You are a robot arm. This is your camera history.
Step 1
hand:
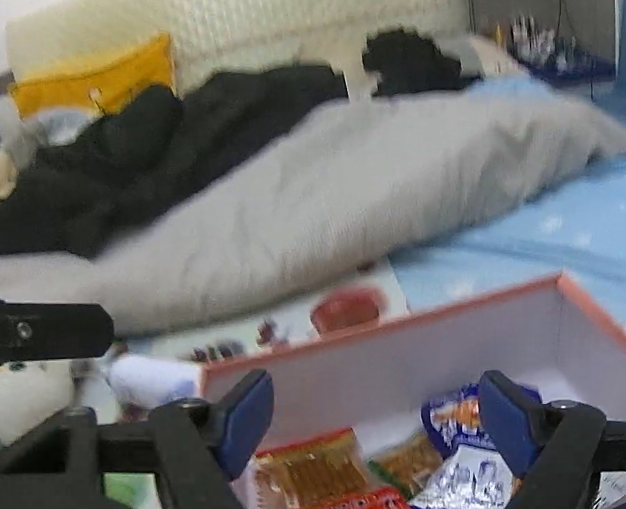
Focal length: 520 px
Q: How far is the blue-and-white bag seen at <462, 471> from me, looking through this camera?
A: About 358 mm
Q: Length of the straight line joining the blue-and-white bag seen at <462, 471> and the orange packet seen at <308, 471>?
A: About 132 mm
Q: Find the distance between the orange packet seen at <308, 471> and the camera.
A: About 416 mm
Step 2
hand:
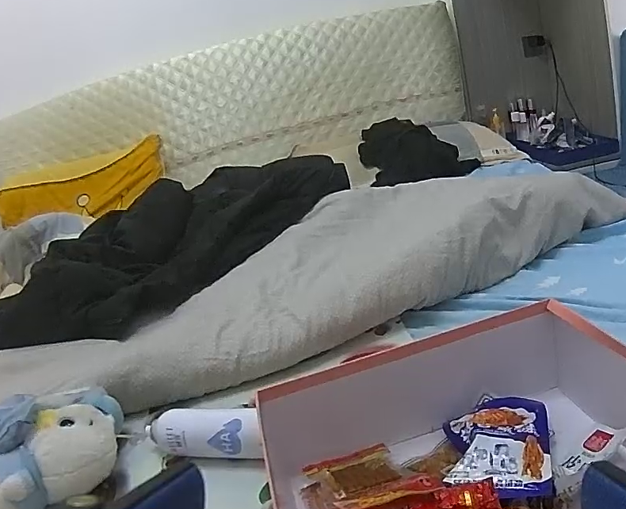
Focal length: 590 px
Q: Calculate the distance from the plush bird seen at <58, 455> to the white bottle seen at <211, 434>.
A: About 187 mm
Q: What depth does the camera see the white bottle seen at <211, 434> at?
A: About 656 mm
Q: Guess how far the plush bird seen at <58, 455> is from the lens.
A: About 617 mm
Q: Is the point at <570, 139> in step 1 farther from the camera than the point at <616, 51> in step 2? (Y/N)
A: N
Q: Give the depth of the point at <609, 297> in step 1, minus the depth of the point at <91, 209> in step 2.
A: -1385 mm
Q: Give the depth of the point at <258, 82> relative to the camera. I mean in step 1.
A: About 1035 mm
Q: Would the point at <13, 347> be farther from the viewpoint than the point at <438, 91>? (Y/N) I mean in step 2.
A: N
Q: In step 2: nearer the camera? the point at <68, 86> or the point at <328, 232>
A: The point at <328, 232>
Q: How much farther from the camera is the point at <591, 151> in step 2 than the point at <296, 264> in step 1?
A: 1268 mm
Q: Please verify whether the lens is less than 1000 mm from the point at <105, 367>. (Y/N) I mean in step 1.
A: Y
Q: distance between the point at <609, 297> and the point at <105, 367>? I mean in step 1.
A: About 643 mm
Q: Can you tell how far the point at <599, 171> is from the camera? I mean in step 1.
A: About 789 mm
